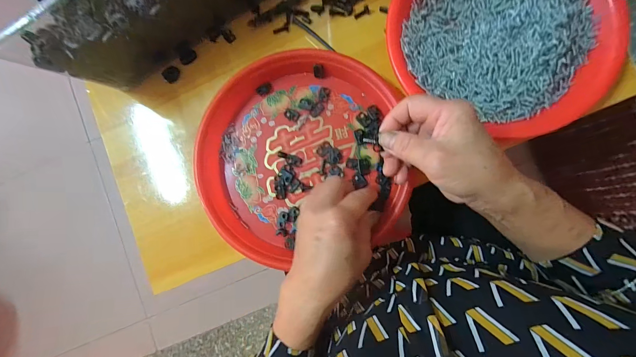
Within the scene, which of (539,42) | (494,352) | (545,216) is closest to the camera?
(494,352)

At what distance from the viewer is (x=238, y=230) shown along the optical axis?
1.044 feet

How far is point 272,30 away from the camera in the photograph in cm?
34.7

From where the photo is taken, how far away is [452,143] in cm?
21.1

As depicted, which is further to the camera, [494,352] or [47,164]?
[47,164]

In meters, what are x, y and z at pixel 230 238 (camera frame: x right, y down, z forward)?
(-0.094, 0.065, 0.308)

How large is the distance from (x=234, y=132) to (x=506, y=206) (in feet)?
0.934

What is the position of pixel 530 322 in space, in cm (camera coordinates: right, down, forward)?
(12.5, 8.5, 16.7)

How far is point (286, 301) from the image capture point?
25.3 cm

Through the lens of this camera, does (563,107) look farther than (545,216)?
Yes

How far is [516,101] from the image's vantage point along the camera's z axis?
0.289 m

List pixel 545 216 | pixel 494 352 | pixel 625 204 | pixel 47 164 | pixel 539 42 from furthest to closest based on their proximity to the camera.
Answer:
pixel 47 164 > pixel 625 204 > pixel 539 42 > pixel 545 216 > pixel 494 352

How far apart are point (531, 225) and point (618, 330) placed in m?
0.092

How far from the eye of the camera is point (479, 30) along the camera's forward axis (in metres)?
0.300

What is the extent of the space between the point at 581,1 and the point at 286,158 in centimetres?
34.8

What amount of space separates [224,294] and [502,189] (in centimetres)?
92.7

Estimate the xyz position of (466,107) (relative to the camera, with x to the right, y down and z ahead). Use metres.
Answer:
(0.114, -0.055, 0.218)

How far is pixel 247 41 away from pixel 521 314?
37.7 cm

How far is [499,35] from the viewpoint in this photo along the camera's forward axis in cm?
29.1

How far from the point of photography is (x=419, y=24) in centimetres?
31.4

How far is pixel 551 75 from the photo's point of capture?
28.7cm

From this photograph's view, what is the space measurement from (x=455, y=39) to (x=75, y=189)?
1697mm

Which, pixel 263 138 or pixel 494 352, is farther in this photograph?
pixel 263 138
